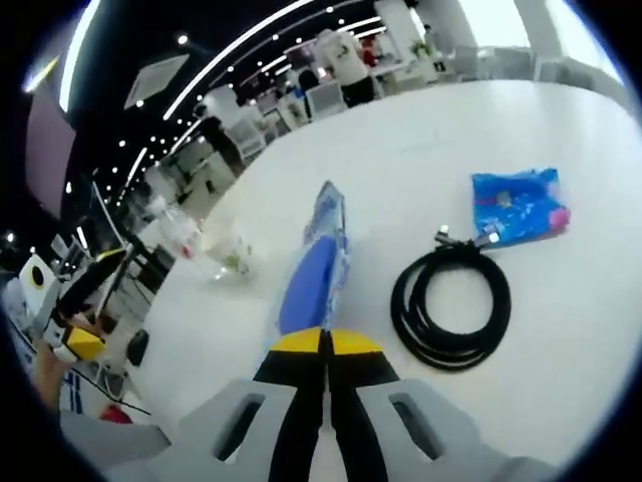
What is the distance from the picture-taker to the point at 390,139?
16.51 inches

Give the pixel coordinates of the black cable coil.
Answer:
[451,306]

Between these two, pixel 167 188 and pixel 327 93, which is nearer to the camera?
pixel 327 93

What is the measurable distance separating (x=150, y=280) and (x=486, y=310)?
1899 millimetres

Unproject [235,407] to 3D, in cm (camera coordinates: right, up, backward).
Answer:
(-2.7, -5.1, -4.5)

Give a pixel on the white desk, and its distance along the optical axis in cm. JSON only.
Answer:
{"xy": [401, 171], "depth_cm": 31.4}

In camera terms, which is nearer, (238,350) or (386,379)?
(386,379)

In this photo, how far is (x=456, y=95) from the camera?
0.49 meters

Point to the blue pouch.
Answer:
(519, 206)

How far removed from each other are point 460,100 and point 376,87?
7.034 ft

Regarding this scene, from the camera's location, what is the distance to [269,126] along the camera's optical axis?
267.2 cm

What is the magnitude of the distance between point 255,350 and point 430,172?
1.087 ft

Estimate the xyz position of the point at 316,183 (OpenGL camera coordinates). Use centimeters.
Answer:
(-1.8, 10.7, -41.6)

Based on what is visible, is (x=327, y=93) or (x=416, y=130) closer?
(x=416, y=130)

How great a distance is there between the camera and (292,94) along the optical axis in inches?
165.93

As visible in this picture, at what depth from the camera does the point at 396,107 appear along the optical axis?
590mm

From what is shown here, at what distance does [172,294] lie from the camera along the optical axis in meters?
0.39

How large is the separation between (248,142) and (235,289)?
2.81 meters

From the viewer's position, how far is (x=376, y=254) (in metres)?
0.23

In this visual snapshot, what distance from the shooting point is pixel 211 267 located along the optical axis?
0.33m
